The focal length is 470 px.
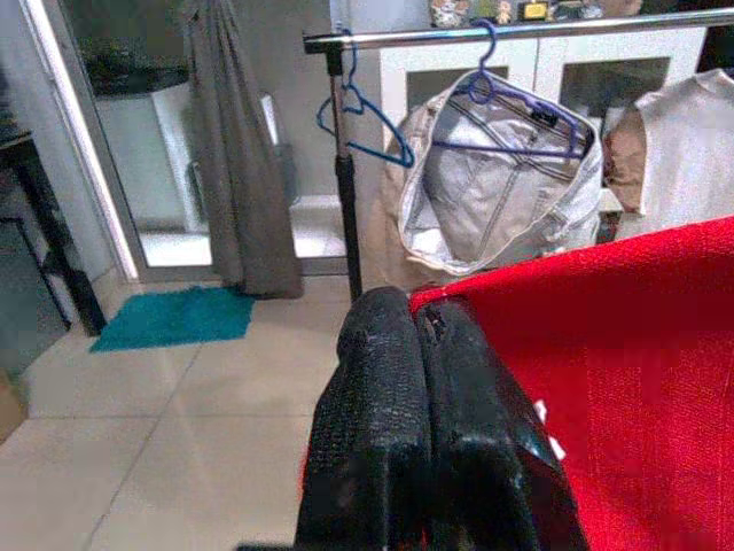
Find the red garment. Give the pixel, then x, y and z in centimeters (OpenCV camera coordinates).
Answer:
(643,344), at (5.9, 1.5, 10.1)

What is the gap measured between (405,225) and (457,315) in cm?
60.0

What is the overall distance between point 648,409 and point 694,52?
1163 millimetres

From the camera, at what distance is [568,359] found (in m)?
0.10

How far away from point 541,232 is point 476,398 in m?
0.60

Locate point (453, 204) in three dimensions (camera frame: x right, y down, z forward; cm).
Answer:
(13.4, -11.8, 75.6)

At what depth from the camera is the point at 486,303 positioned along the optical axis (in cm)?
9.4

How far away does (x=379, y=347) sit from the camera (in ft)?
0.23

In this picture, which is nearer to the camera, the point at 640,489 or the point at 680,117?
the point at 640,489

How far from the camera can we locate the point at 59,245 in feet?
4.17

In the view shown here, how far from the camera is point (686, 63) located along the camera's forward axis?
0.97 metres

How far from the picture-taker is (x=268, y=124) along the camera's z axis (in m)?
1.27

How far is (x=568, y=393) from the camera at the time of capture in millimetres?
108

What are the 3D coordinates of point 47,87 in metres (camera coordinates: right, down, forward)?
(-0.938, -0.552, 1.346)

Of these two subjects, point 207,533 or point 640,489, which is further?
point 207,533

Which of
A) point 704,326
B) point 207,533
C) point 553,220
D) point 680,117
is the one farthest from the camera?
point 207,533

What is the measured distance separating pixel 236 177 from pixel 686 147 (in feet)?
3.46

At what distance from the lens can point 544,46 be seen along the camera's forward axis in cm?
96.4
